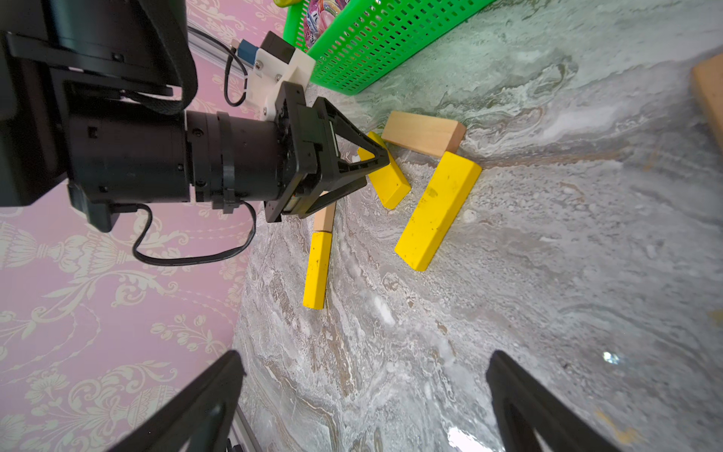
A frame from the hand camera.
the plain tan wooden block near x=430, y=135, width
No need to be exact. Spell it out.
Answer: Three centimetres
To grasp the end yellow block near x=455, y=174, what opening width is needed? No need to be exact. Spell it out.
Answer: Three centimetres
Please report the distance between the lens and the slanted yellow block near x=314, y=289. No need to be exact. Spell it out.
Answer: Thirty-two centimetres
